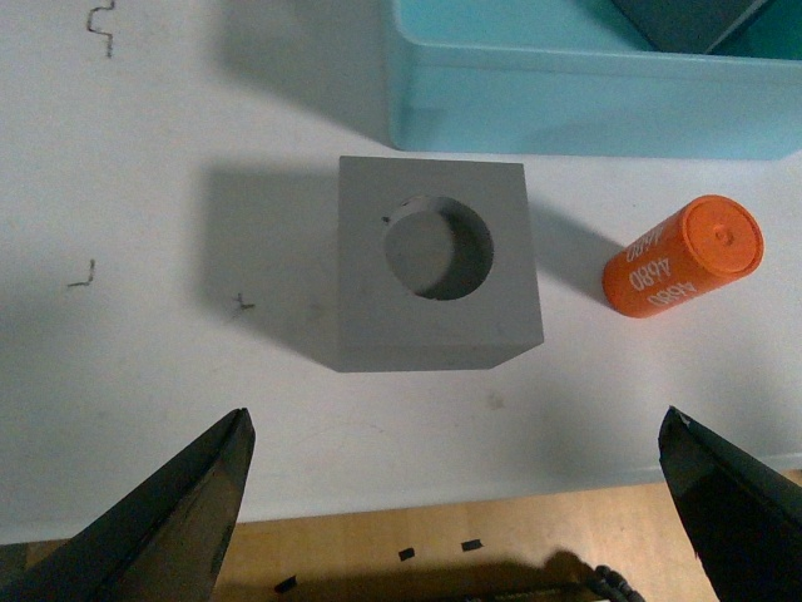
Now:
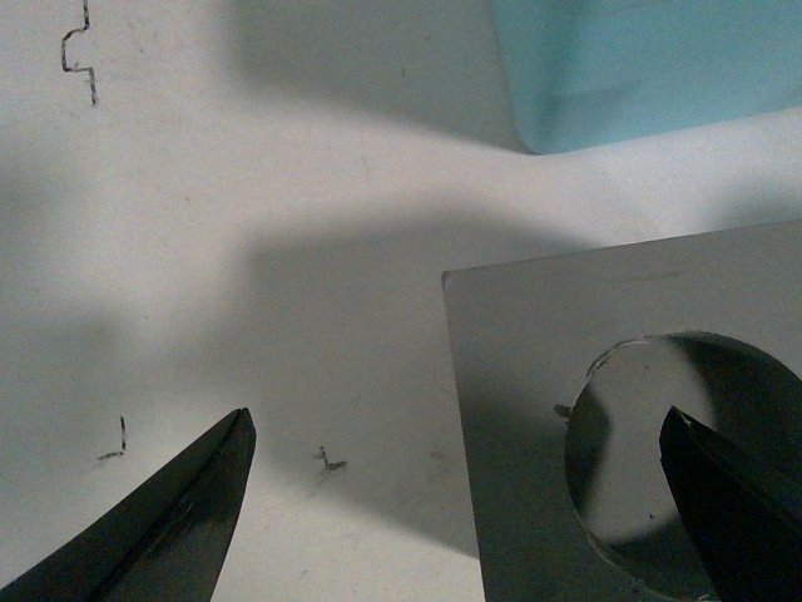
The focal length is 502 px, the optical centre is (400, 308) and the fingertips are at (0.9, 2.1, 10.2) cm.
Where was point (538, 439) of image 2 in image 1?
[373, 229]
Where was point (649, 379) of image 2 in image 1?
[429, 230]
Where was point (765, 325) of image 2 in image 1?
[476, 198]
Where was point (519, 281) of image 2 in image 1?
[374, 164]
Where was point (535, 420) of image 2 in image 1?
[372, 221]
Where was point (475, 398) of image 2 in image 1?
[346, 209]
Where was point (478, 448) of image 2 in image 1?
[345, 227]
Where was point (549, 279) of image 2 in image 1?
[388, 166]
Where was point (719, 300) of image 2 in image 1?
[459, 188]
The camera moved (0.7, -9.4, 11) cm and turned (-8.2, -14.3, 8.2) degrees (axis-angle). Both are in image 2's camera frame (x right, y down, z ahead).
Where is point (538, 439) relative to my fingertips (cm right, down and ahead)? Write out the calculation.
In image 1: (373, 229)
Lens distortion: small
Without the rotation = (373, 229) rotated by (8.2, 14.3, -8.2) degrees = (484, 147)
Parallax in y = 147 − 439 = -292 px
Pixels from centre = 147 − 308 = -161 px
Depth = (focal length × move down − pixels from centre × move ahead) ÷ parallax = (502 × (-9.4) − (-161) × 11) ÷ (-292) = (-4718.8 − (-1771)) ÷ (-292) = -2947.8 ÷ (-292) = 10.1 cm
Right of the camera = (x − centre x) × depth ÷ focal length = (538 − 400) × 10.1 ÷ 502 = 2.8 cm
Down from the camera = (y − centre y) × depth ÷ focal length = (439 − 308) × 10.1 ÷ 502 = 2.6 cm
From the fingertips = (right, down, depth) − fingertips = (2.8, 2.6, 10.1) − (0.9, 2.1, 10.2) = (1.9, 0.5, -0.1) cm
Between the fingers? yes
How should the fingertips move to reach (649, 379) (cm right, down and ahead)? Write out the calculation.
In image 1: (429, 230)
Lens distortion: small
Without the rotation = (429, 230) rotated by (8.2, 14.3, -8.2) degrees = (544, 136)
Parallax in y = 136 − 379 = -243 px
Pixels from centre = 136 − 308 = -172 px
Depth = (focal length × move down − pixels from centre × move ahead) ÷ parallax = (502 × (-9.4) − (-172) × 11) ÷ (-243) = (-4718.8 − (-1892)) ÷ (-243) = -2826.8 ÷ (-243) = 11.6 cm
Right of the camera = (x − centre x) × depth ÷ focal length = (649 − 400) × 11.6 ÷ 502 = 5.8 cm
Down from the camera = (y − centre y) × depth ÷ focal length = (379 − 308) × 11.6 ÷ 502 = 1.6 cm
From the fingertips = (right, down, depth) − fingertips = (5.8, 1.6, 11.6) − (0.9, 2.1, 10.2) = (4.9, -0.5, 1.4) cm
Between the fingers? maybe
